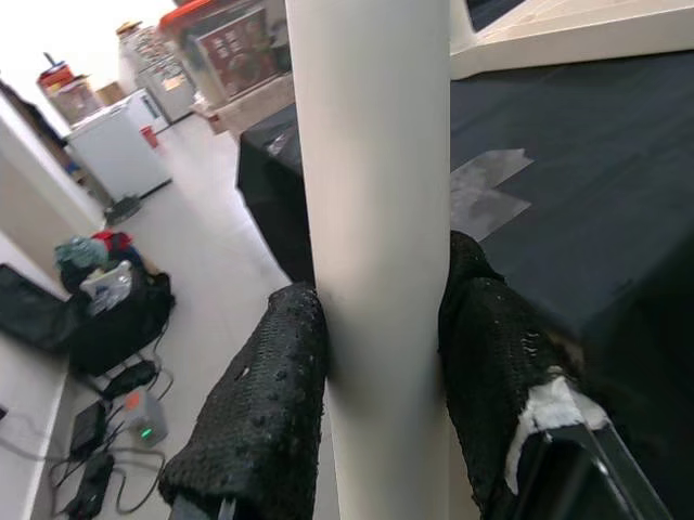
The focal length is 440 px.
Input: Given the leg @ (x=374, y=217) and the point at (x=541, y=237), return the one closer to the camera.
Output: The leg @ (x=374, y=217)
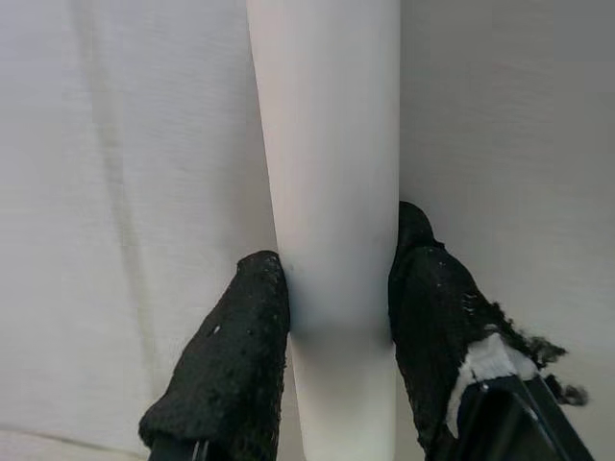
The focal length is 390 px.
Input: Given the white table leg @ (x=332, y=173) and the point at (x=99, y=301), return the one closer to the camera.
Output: The white table leg @ (x=332, y=173)
